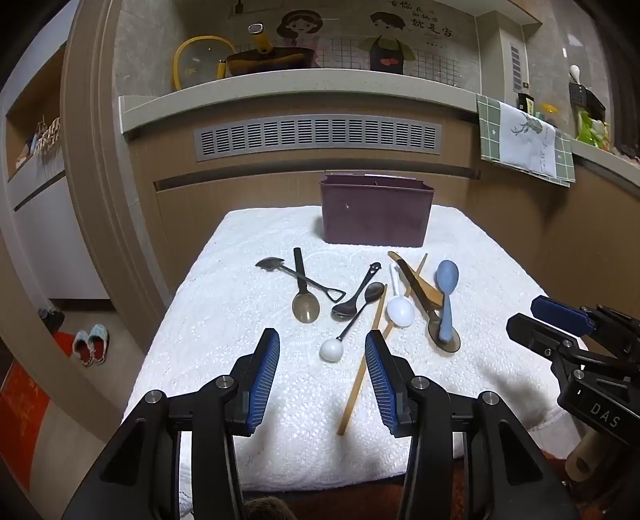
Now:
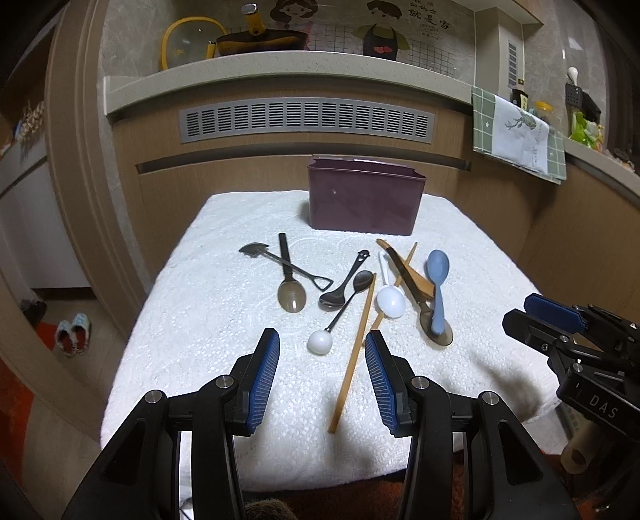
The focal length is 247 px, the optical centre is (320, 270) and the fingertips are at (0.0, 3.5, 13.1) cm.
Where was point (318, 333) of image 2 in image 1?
[330, 341]
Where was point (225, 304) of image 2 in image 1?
[242, 315]
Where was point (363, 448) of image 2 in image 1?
[370, 450]
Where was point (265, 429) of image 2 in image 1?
[276, 431]
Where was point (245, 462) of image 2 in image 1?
[256, 462]
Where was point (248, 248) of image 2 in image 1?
[264, 262]
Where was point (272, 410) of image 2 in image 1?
[284, 413]
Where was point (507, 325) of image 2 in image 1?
[511, 330]
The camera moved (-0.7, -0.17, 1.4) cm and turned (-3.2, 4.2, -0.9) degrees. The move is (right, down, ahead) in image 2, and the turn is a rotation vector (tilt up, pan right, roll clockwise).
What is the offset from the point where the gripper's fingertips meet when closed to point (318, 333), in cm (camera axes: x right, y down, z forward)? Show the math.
In image 1: (330, 341)
Lens distortion: small
Without the rotation = (330, 341) rotated by (3.2, -4.2, 0.9) degrees = (311, 326)
Parallax in x = 311 - 318 = -7 px, too small to triangulate
Depth by eye ~ 21.6 cm
Right of the camera = (x - centre x) * depth / focal length = (318 - 320) * 21.6 / 247 = -0.2 cm
Down from the camera = (y - centre y) * depth / focal length = (333 - 270) * 21.6 / 247 = 5.5 cm
Offset = (right, down, depth) - fingertips = (-0.2, 5.5, 21.6) - (0.0, 3.5, 13.1) = (-0.2, 2.0, 8.5) cm
Would closing now pinch that exact spot? no
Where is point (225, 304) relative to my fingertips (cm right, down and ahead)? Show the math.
In image 1: (242, 315)
Lens distortion: small
Without the rotation = (242, 315) rotated by (3.2, -4.2, 0.9) degrees = (222, 300)
Parallax in y = 300 - 304 = -4 px, too small to triangulate
Depth by eye ~ 26.0 cm
Right of the camera ~ -10.7 cm
Down from the camera ~ 3.8 cm
Offset = (right, down, depth) - fingertips = (-10.7, 3.8, 26.0) - (0.0, 3.5, 13.1) = (-10.7, 0.3, 12.9) cm
Would closing now pinch that exact spot? no
